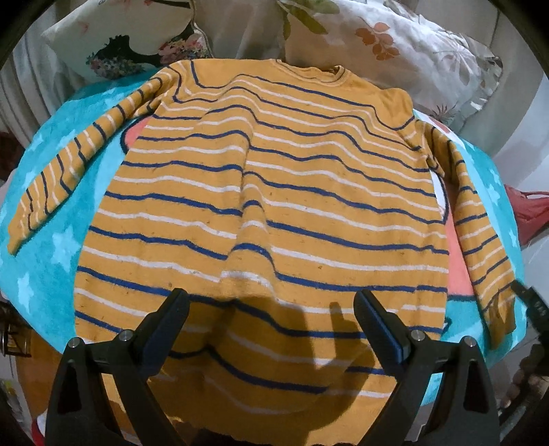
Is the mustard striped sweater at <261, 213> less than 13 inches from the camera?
yes
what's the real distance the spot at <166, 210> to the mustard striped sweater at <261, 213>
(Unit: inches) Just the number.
3.1
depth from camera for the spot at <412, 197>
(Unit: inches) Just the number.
7.9
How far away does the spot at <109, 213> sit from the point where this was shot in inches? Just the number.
6.3
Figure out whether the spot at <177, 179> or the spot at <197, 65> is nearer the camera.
spot at <177, 179>
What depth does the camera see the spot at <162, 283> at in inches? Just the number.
5.1
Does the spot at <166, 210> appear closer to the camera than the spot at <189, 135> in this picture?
yes
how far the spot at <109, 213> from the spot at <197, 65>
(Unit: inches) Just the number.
11.1
